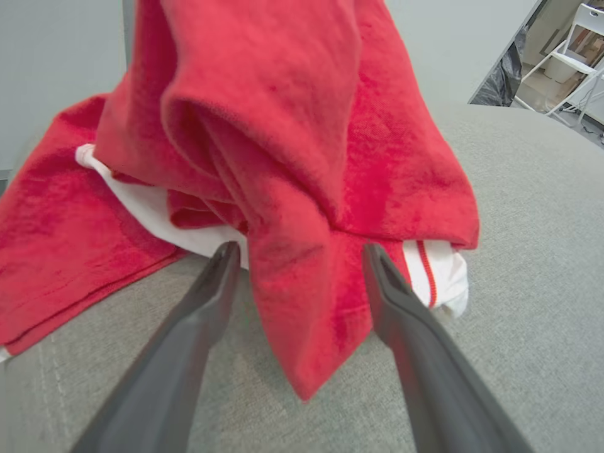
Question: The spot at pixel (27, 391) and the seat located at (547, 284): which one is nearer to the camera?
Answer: The spot at pixel (27, 391), I think.

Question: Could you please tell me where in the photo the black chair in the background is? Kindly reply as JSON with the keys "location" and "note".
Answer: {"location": "top right corner", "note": "The chair in the background is white, not black."}

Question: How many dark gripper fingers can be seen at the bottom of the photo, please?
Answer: Two fingers

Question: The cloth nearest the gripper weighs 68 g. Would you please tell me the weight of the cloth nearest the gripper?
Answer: The cloth nearest the gripper weighs 68 g.

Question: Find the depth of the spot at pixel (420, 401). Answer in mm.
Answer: That's 64 mm.

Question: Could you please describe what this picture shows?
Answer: A gripper is positioned over a grey surface with bunched red cloth and some white fabric on it, and a white chair stands in the background at the top right.

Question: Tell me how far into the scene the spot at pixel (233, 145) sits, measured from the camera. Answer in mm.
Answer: That's 87 mm.

